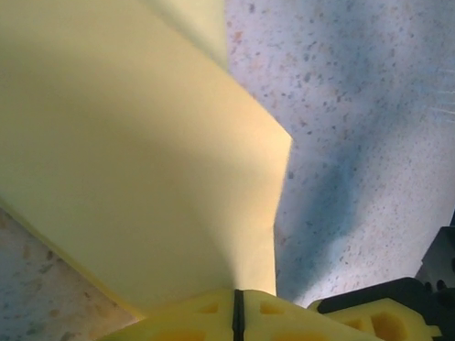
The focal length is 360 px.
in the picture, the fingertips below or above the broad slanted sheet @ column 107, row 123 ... below
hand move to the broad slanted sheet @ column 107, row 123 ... left by 2.4 centimetres / up by 5.2 centimetres / back by 0.6 centimetres
